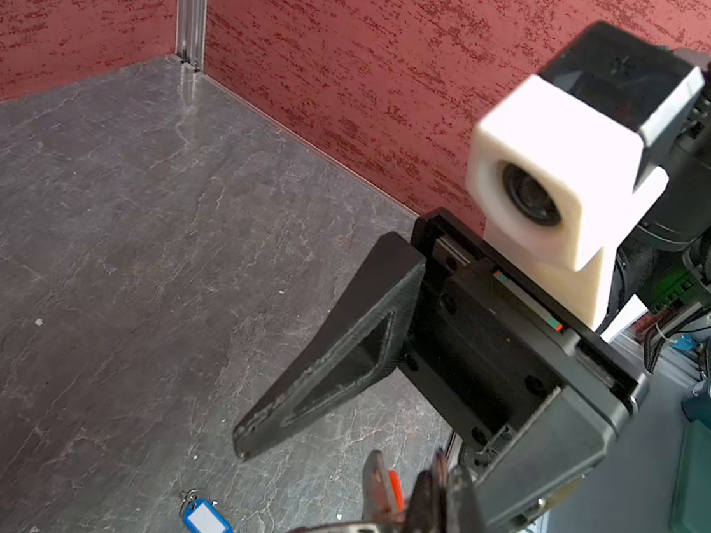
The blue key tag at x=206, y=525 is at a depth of 41.8 centimeters.
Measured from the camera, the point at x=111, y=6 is 72.6 centimeters away.
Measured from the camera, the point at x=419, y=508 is 8.1 centimeters away.
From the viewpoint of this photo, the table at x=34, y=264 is 53.4 centimeters away.
